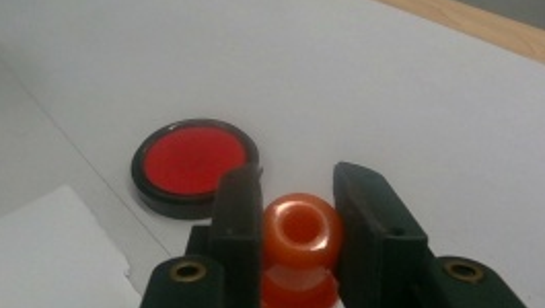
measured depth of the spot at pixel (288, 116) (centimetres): 29.2
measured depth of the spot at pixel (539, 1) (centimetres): 146.3
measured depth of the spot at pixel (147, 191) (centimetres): 22.5
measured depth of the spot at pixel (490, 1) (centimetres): 155.7
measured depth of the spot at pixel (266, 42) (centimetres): 36.6
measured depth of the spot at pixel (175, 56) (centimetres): 35.0
